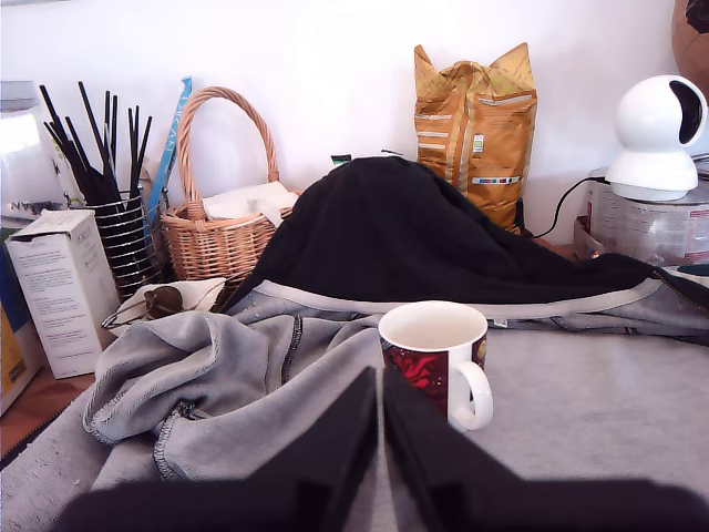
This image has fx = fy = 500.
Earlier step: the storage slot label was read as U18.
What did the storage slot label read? It read U18.
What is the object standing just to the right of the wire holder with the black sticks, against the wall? It is a wicker basket with a tall arched handle.
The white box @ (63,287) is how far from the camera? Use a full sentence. The distance from the camera to the white box @ (63,287) comes out to 48.9 centimeters.
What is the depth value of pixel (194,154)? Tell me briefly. The z-distance from the camera to pixel (194,154) is 73.2 centimeters.
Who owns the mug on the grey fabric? The photo can't show who owns the mug.
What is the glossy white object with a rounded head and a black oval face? It looks like a small home security camera.
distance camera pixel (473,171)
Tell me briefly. The distance between the lens and pixel (473,171) is 63.5 centimeters.
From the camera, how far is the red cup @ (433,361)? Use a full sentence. From the lens, the red cup @ (433,361) is about 36.1 centimeters away.
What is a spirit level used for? A spirit level is used to check whether a surface is perfectly horizontal or vertical.
